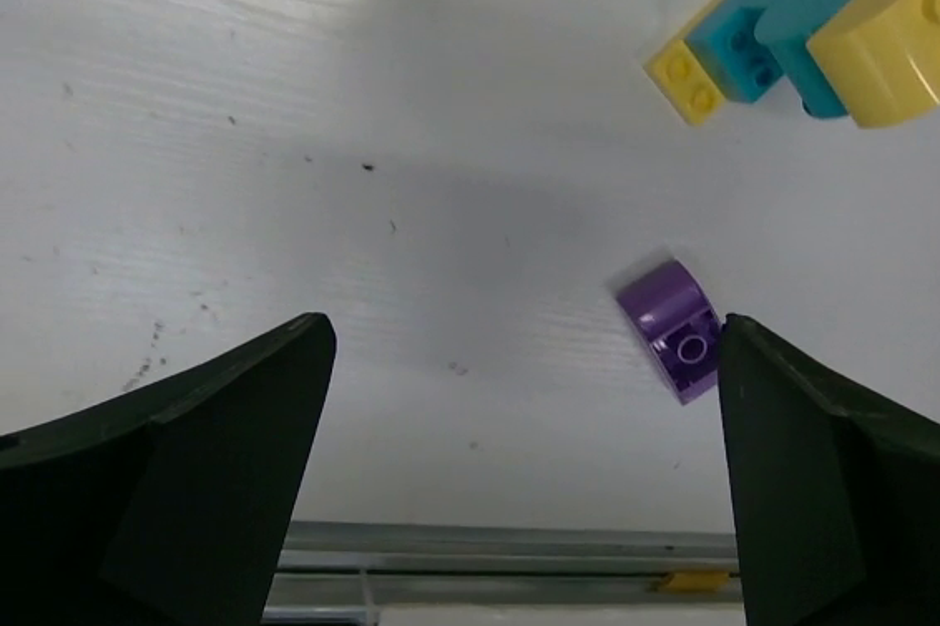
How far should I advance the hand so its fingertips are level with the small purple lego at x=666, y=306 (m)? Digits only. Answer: 0.076
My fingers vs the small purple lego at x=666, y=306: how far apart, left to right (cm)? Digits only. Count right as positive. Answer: 6.2
